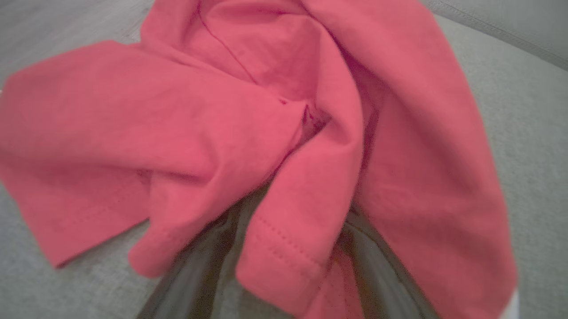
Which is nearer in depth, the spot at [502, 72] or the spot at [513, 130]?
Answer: The spot at [513, 130].
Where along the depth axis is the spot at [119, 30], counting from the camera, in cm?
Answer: Around 14.3 cm.
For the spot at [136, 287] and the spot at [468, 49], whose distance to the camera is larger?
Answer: The spot at [468, 49].
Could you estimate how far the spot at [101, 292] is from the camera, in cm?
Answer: Around 7.3 cm.
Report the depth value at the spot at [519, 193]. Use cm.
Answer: Around 10.5 cm.
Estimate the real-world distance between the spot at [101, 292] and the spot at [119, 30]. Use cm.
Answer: Around 16.4 cm.
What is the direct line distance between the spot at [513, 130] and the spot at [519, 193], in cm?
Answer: Around 4.6 cm.
